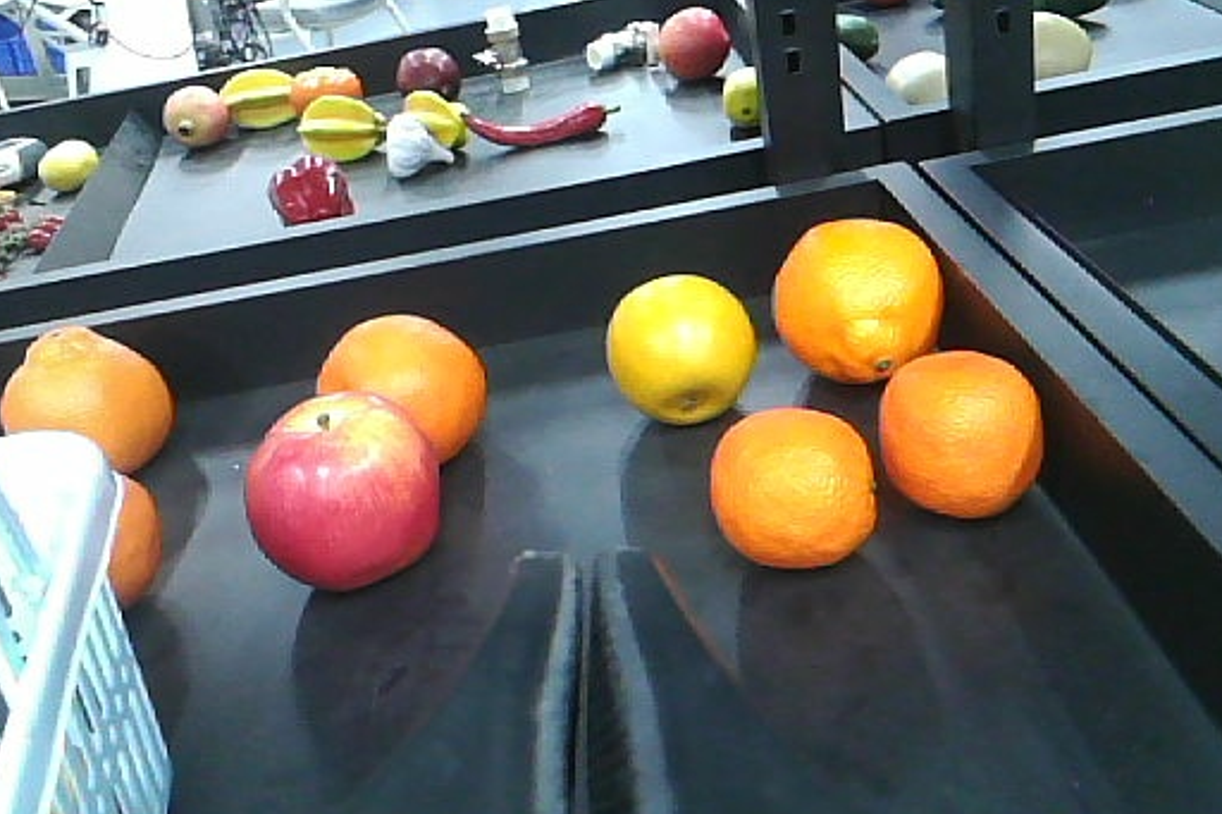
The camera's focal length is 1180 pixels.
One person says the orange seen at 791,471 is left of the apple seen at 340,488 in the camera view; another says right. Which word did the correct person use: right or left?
right
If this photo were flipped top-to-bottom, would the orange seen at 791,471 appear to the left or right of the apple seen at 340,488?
right
